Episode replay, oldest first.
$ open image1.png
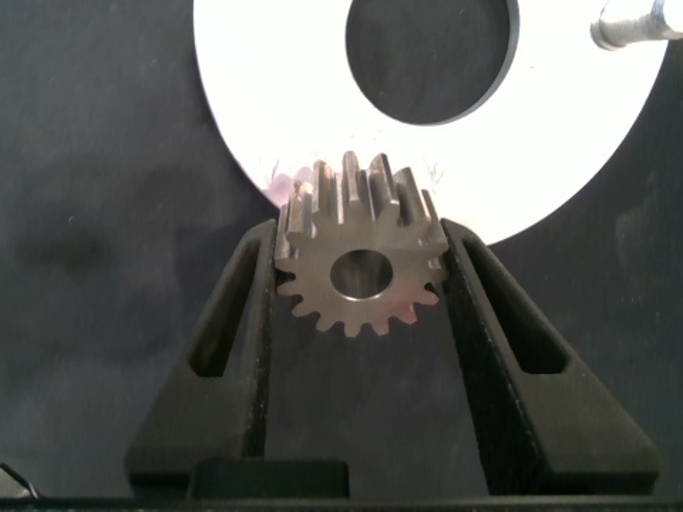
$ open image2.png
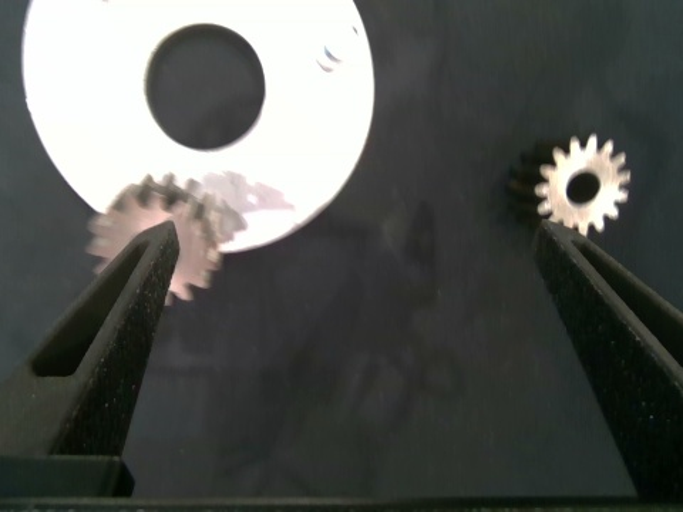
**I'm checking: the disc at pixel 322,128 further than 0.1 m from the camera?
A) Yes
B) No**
A) Yes

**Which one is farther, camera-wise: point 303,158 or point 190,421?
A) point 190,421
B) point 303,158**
A) point 190,421

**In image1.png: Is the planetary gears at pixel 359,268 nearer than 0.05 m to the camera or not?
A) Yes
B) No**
B) No

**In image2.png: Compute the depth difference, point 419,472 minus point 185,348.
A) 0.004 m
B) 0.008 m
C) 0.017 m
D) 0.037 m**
D) 0.037 m

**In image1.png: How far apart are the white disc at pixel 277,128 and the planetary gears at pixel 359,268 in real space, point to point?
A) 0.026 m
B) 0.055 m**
B) 0.055 m

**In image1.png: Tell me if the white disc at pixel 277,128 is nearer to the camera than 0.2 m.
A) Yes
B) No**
A) Yes

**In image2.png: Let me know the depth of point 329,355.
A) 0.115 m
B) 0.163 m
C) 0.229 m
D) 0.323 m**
C) 0.229 m

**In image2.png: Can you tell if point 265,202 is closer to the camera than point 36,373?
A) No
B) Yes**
A) No

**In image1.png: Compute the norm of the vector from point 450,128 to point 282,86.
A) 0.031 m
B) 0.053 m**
B) 0.053 m

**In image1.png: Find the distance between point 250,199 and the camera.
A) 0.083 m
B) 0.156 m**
B) 0.156 m

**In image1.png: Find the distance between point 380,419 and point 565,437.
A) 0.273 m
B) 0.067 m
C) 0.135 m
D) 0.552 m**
C) 0.135 m

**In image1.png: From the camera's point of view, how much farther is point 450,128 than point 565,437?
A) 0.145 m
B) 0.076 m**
B) 0.076 m

